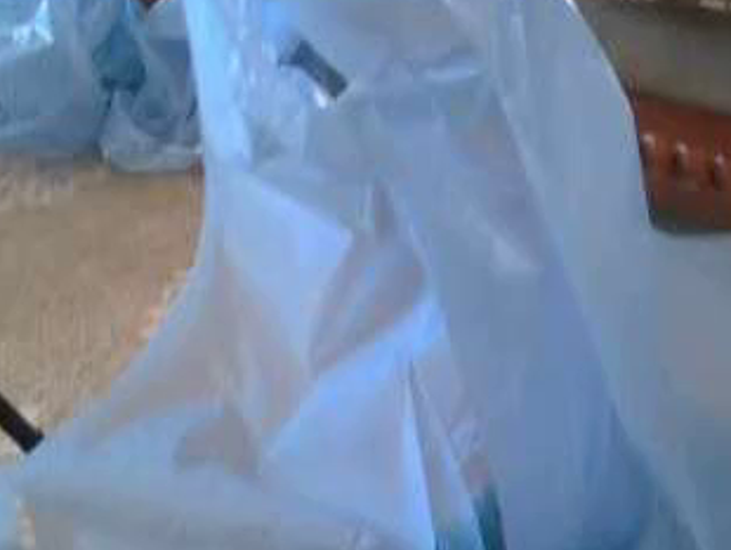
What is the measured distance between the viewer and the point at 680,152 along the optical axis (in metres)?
0.778

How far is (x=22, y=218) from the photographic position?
3.646ft

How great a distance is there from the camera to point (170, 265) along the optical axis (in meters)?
0.985

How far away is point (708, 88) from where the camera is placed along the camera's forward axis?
0.753 metres

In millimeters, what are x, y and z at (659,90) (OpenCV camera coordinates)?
(309, -145, 795)

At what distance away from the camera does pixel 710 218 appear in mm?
781

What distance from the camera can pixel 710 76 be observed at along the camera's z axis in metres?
0.745

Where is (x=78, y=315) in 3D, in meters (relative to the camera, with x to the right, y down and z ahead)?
(-0.326, 0.038, 0.931)

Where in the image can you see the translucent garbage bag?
[475, 383]

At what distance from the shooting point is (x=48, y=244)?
1.055 metres

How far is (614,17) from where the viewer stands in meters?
0.794
